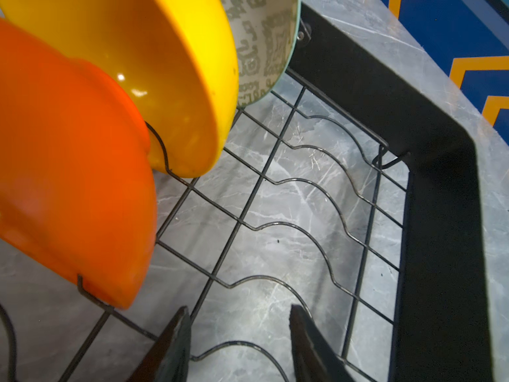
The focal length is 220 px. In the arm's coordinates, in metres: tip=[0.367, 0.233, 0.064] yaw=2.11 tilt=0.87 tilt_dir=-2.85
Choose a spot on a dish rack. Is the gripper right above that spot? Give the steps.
Dish rack: at (391, 111)
Where the gripper would land: (220, 307)
Error right in the image ≈ 0.147 m
Error up in the image ≈ 0.153 m
Image right, in the arm's axes = (cos(yaw), sin(yaw)) = (cos(2.11), sin(2.11)) = (-0.513, 0.858)
Image up, in the arm's axes = (-sin(yaw), cos(yaw)) = (-0.858, -0.513)
Move = error right × image right + error up × image up = 0.147 × (-0.513, 0.858) + 0.153 × (-0.858, -0.513) = (-0.207, 0.048) m
New position = tip + move = (0.367, 0.233) + (-0.207, 0.048) = (0.160, 0.281) m
Distance to move = √((-0.207)² + 0.048²) = 0.212 m
Lined up (within 0.02 m)? 0.212 ≥ 0.02, so no
